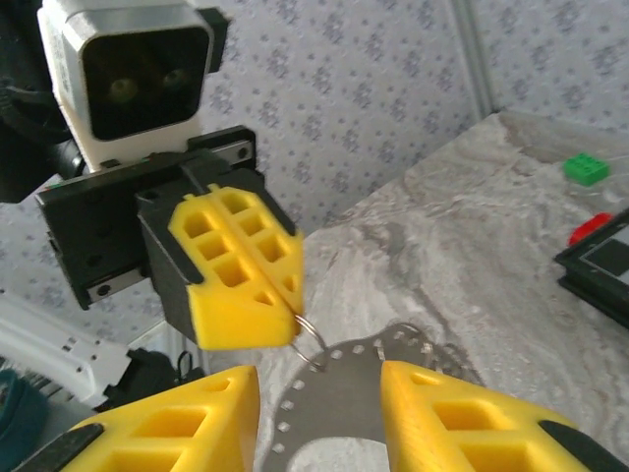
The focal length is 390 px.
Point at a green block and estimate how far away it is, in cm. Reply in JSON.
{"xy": [584, 169], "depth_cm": 52.2}
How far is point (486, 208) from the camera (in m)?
0.583
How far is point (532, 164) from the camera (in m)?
0.608
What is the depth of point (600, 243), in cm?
40.3
